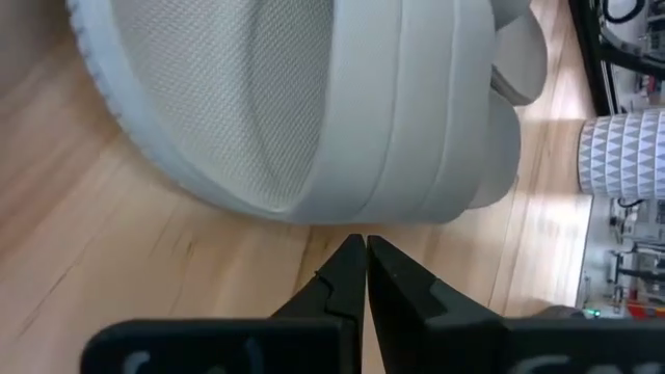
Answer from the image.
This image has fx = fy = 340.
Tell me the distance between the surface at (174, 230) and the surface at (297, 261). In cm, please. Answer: around 5.4 cm
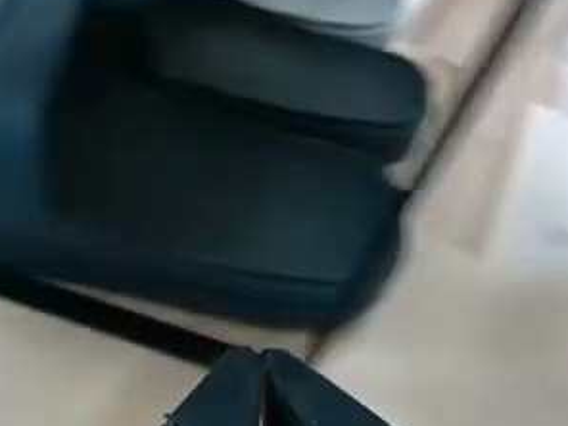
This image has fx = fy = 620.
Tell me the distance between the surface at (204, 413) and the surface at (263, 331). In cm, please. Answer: around 15.3 cm
